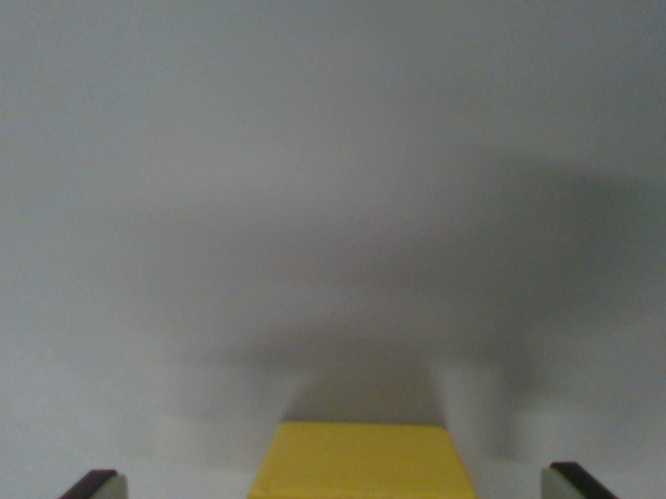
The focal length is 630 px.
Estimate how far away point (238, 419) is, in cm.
16.7
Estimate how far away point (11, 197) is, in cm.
16.3
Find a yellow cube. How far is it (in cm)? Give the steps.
Location: (315, 460)
Edges: (264, 460), (459, 460)
Apparent size = 459 - 264 = 195 px
Actual size ≈ 4.4 cm
Distance from the camera = focal length × actual size / apparent size = 630 × 4.4 / 195 = 14.2 cm
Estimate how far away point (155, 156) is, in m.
0.161
